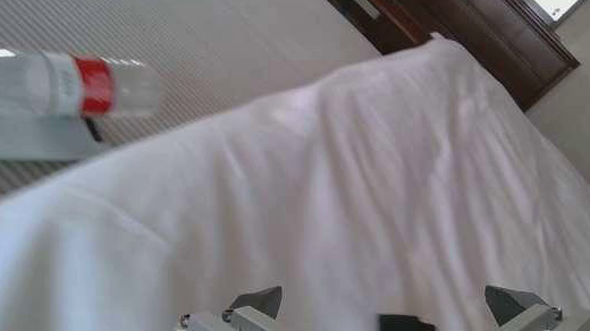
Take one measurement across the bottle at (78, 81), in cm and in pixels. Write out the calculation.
Real size ≈ 5.9 cm
Endpoints: (77, 116), (79, 57)
Size in the image = √((79 - 77)² + (116 - 57)²) = 59 px
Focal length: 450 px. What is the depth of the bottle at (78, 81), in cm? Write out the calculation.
Depth = focal length × real size / size in the image = 450 × 5.9 / 59 = 45.0 cm
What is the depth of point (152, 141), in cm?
30.4
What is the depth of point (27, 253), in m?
0.188
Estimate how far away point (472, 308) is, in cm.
42.6
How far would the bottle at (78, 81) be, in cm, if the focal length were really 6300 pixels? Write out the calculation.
Depth = focal length × real size / size in the image = 6300 × 5.9 / 59 = 630.0 cm
